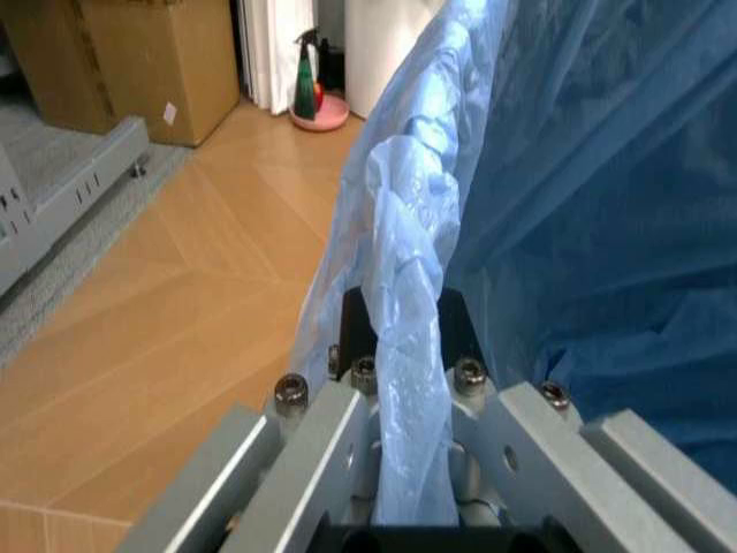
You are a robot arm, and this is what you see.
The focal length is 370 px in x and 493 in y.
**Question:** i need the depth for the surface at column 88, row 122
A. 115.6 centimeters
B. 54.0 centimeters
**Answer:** A.

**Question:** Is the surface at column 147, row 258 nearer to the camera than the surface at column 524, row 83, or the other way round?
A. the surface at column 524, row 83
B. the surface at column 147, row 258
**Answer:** A.

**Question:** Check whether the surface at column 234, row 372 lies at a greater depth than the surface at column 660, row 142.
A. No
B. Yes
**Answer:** B.

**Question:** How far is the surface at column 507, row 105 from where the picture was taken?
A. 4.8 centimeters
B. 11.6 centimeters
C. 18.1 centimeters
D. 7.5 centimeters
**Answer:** C.

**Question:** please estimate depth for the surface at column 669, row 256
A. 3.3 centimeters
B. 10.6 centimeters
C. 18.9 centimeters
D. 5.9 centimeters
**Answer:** C.

